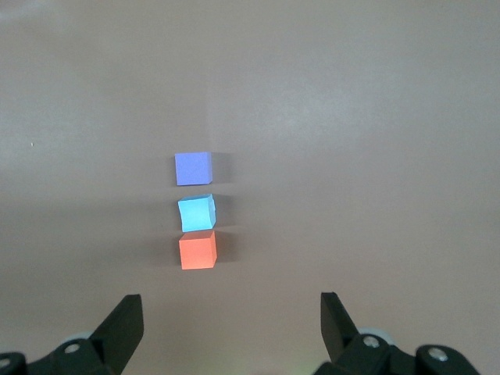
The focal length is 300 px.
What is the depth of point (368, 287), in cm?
66.3
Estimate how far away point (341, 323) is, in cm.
11.9
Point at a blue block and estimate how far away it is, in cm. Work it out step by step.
Pixel: (197, 208)
Opposite edges: (195, 196), (199, 229)
Size in the image = √((199 - 195)² + (229 - 196)²) = 33 px
True size ≈ 6.7 cm
Depth = focal length × true size / size in the image = 300 × 6.7 / 33 = 60.9 cm
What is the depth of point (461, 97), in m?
0.60
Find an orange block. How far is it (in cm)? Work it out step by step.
Pixel: (197, 245)
Opposite edges: (196, 231), (199, 268)
Size in the image = √((199 - 196)² + (268 - 231)²) = 37 px
True size ≈ 7.6 cm
Depth = focal length × true size / size in the image = 300 × 7.6 / 37 = 61.6 cm
